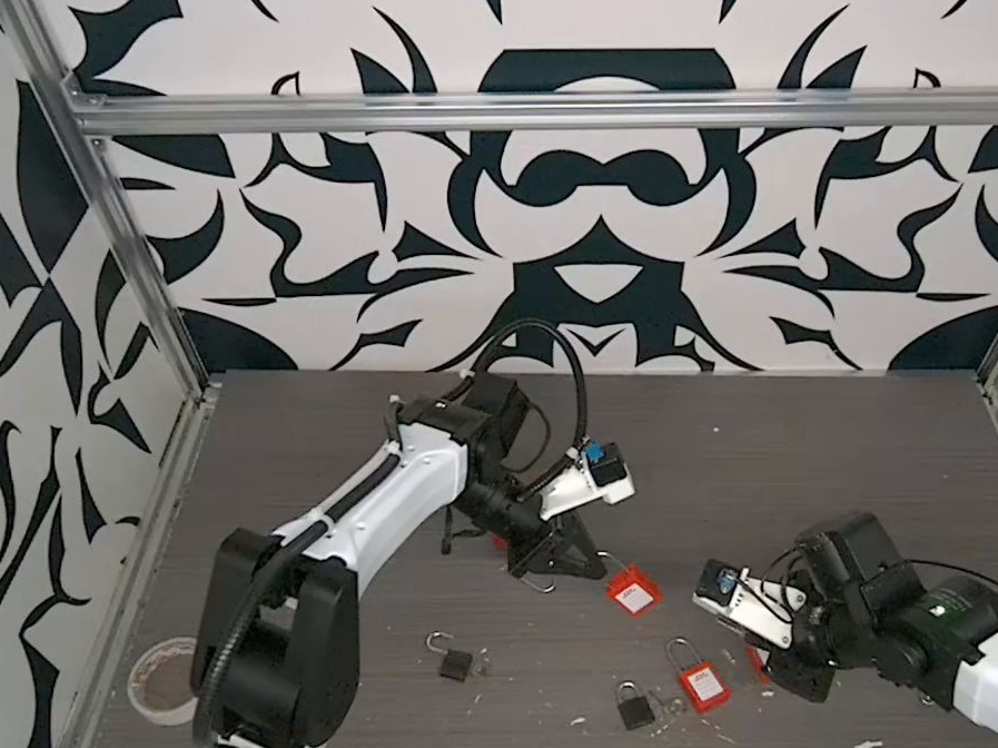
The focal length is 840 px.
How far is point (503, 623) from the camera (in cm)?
98.9
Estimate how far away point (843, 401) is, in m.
1.269
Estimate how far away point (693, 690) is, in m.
0.917
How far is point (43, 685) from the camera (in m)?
0.938
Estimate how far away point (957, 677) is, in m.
0.556
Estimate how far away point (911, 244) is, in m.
1.136
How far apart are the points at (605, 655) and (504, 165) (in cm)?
60.3
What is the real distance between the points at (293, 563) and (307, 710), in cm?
9.4
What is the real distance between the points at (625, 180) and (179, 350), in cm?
67.5
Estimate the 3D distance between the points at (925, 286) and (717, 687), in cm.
65.1
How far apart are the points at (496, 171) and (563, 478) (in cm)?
45.8
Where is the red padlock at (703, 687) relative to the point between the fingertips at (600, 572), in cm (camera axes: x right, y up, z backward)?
11.5, -13.2, -5.4
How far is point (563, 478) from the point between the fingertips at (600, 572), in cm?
12.6
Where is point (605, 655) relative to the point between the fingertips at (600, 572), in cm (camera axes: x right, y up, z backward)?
1.1, -10.7, -9.9
